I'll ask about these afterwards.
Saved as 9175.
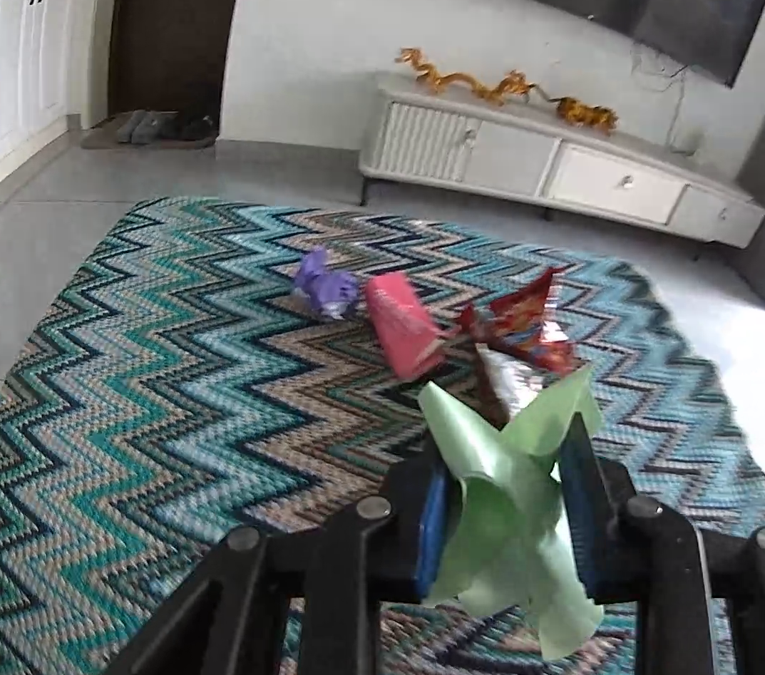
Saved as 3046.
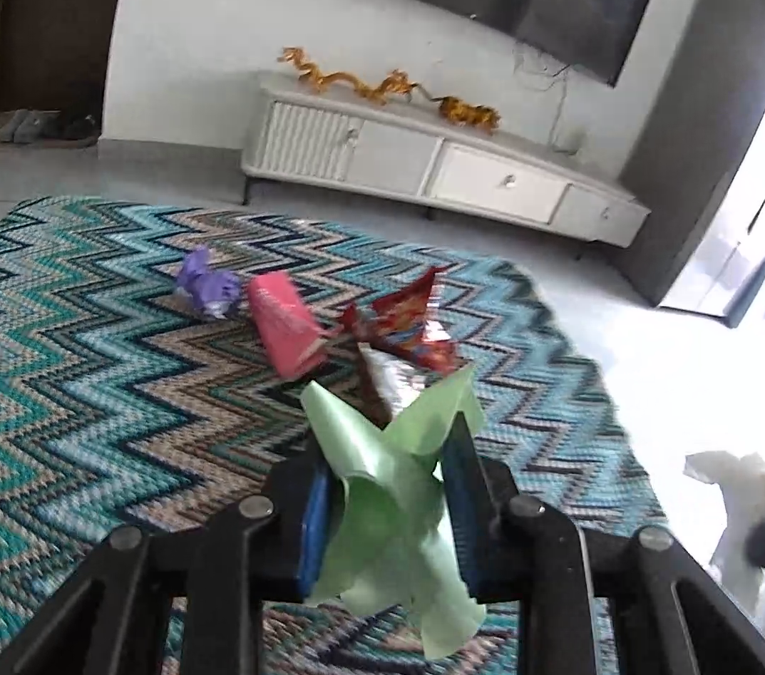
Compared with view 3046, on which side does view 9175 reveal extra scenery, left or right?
left

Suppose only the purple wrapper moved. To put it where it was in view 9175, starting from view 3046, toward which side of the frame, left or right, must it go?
right

